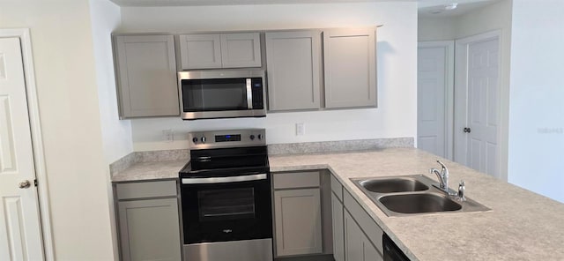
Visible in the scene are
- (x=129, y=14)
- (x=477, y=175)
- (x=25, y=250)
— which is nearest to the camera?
(x=477, y=175)

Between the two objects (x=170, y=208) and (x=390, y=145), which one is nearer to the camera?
(x=170, y=208)

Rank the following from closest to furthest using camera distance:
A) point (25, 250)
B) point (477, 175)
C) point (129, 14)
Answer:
1. point (477, 175)
2. point (25, 250)
3. point (129, 14)

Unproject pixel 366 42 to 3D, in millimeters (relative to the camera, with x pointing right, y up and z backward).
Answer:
(722, 752, -3014)

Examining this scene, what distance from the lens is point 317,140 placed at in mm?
3398

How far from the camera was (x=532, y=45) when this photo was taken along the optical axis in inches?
137

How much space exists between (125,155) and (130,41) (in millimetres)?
960

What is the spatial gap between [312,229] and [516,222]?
1.69 m

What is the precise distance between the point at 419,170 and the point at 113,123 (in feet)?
7.72

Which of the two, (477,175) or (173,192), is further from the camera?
(173,192)

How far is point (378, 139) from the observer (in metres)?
3.44

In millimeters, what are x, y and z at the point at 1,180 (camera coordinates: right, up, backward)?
(-2011, -357, -2518)

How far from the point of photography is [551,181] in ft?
12.1

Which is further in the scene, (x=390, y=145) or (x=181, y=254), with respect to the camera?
(x=390, y=145)

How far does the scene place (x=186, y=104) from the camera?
288 cm

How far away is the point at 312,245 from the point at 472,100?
2.79m

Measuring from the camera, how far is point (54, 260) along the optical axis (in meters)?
2.66

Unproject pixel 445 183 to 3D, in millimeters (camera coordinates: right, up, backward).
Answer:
(880, -287, -1891)

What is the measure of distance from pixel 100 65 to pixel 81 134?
52 cm

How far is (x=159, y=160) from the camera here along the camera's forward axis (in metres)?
3.25

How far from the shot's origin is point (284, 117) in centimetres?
334

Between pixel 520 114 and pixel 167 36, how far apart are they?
3494mm

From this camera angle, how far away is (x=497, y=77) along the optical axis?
3.78 meters
